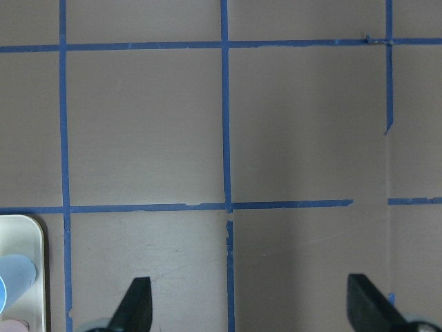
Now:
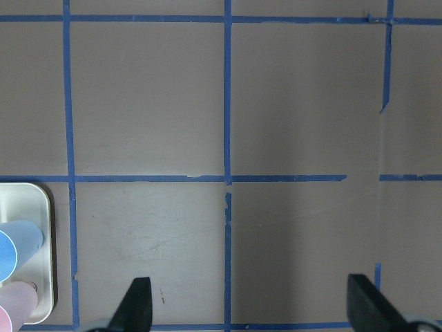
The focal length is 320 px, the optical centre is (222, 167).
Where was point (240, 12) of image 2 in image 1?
[237, 37]
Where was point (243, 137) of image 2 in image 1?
[243, 162]
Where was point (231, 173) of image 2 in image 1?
[232, 201]
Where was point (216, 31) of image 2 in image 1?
[213, 57]
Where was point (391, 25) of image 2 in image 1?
[391, 45]
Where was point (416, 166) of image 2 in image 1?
[425, 189]
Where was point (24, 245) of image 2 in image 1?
[16, 281]
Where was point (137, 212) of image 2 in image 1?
[135, 243]
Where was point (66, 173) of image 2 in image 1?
[61, 204]
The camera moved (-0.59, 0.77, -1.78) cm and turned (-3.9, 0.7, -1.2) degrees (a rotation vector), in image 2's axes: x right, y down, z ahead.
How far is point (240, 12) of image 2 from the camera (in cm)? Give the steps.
Same point in image 1: (237, 37)
Lens distortion: small
Corrected for the turn = (237, 37) rotated by (3.9, -0.7, 1.2) degrees = (237, 11)
Disparity in x = 237 - 240 = -3 px, too small to triangulate
Estimated depth: about 47.8 cm
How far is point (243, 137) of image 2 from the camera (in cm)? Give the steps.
Same point in image 1: (243, 162)
Lens distortion: small
Corrected for the turn = (243, 162) rotated by (3.9, -0.7, 1.2) degrees = (239, 141)
Disparity in x = 239 - 243 = -4 px, too small to triangulate
Estimated depth: about 49.2 cm
